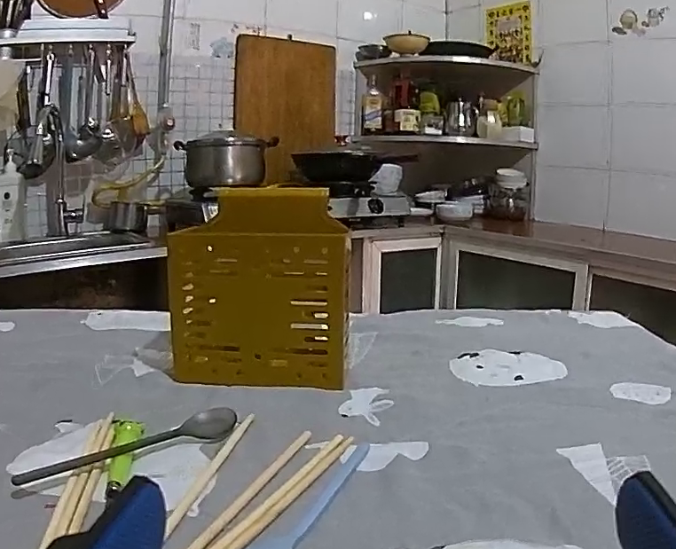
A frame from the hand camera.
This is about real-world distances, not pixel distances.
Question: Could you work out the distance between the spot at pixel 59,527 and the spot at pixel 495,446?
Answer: Approximately 0.28 m.

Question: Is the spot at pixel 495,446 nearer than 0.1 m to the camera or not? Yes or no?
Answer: No.

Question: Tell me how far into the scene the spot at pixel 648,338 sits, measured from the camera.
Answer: Approximately 0.57 m.

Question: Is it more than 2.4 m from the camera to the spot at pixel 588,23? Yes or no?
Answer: No.

